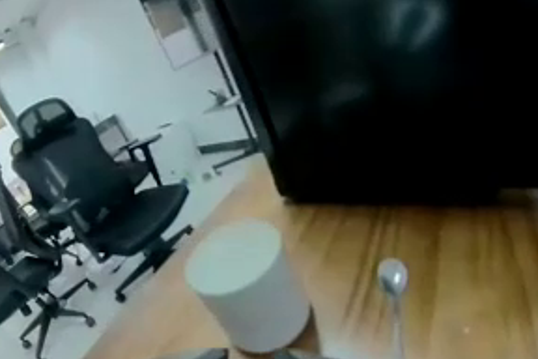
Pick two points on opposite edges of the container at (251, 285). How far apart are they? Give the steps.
Physical size ≈ 7.0 cm
Opposite edges: (208, 309), (292, 267)
Size in the image = √((292 - 208)² + (309 - 267)²) = 94 px
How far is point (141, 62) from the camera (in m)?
2.727
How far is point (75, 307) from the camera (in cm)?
174.2
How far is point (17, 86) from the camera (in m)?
3.655
